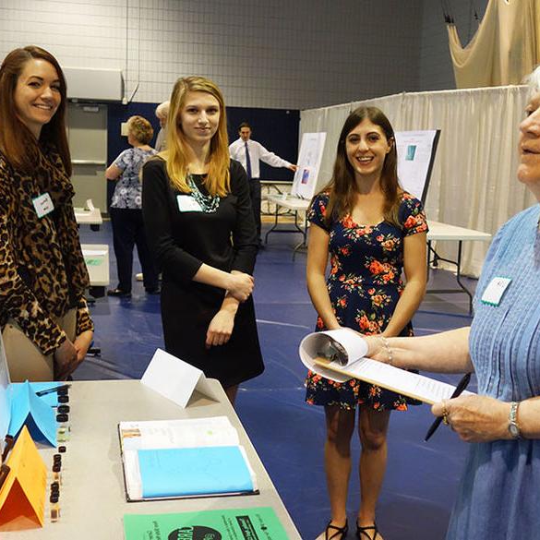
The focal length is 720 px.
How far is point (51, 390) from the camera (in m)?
1.65
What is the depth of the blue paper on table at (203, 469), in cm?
126.1
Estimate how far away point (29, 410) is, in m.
1.39
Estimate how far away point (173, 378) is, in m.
1.68
